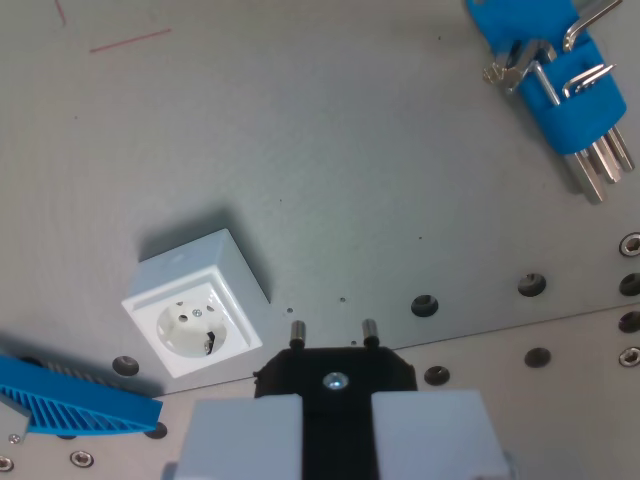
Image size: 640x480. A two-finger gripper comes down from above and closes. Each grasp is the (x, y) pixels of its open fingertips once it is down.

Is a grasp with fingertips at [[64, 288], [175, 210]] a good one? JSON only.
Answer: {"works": false, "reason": "misses"}

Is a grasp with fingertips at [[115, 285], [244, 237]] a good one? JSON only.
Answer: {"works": true}

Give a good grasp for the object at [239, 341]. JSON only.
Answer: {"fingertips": [[120, 288], [257, 263]]}

